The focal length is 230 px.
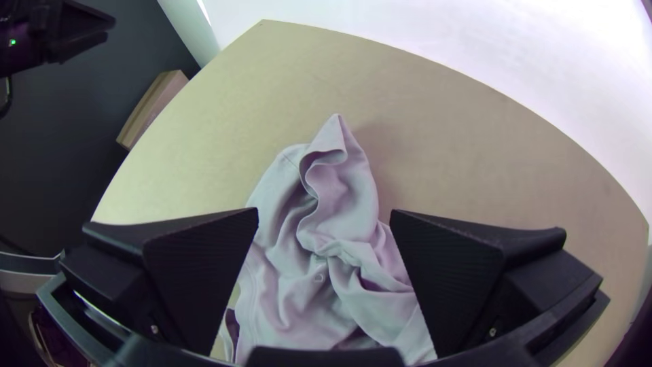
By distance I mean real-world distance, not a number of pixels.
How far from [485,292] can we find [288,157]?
25.3 centimetres

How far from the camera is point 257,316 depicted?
0.720ft

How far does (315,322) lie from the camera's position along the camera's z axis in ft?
0.684

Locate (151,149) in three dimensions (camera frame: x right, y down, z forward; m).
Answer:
(-0.367, -0.011, 0.394)

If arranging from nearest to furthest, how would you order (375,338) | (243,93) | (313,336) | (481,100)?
(375,338), (313,336), (481,100), (243,93)

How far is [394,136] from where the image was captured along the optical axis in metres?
0.303

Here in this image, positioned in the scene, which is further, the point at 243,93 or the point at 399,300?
the point at 243,93

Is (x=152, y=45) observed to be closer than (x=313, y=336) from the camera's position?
No

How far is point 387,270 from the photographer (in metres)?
0.208

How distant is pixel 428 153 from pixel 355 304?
0.660 ft

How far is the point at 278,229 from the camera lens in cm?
26.3

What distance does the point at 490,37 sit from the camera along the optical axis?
0.270 meters

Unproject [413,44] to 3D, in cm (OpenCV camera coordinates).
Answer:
(16.7, -20.9, 38.4)

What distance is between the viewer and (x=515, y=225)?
8.20 inches

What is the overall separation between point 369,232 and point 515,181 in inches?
8.47

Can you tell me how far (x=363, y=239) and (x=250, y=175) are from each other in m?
0.178

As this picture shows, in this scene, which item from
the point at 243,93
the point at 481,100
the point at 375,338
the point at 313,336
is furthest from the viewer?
the point at 243,93

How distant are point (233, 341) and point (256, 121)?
1.076ft

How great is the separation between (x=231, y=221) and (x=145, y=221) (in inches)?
14.73

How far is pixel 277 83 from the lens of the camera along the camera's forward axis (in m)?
0.397

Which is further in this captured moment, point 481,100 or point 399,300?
point 481,100

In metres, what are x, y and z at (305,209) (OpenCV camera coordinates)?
(-0.023, 0.063, 0.263)

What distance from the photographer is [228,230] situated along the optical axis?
0.080 meters
